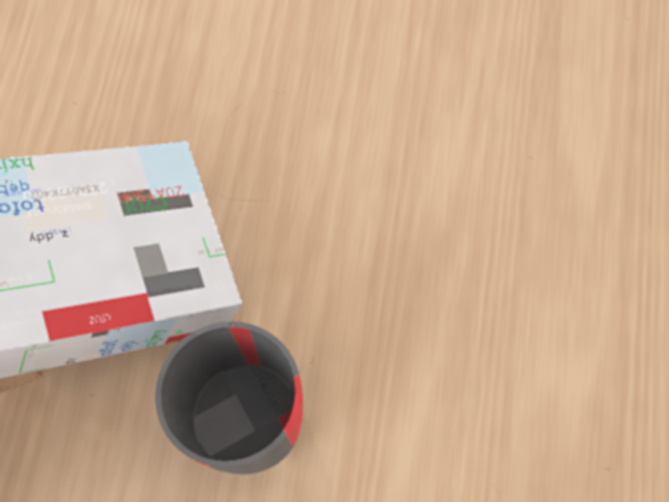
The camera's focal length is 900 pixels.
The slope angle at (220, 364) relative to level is 85°.
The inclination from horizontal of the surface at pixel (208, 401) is 1°.
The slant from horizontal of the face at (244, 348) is 87°.
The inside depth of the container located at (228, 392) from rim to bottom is 2.7 inches.
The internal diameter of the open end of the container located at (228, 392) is 2.5 inches.
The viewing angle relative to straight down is 20°.
